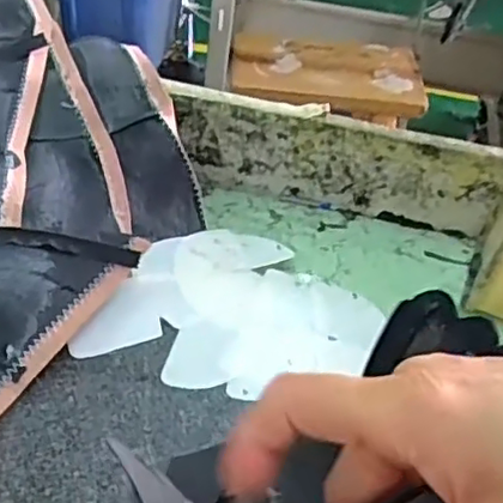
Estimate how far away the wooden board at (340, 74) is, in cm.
142.1
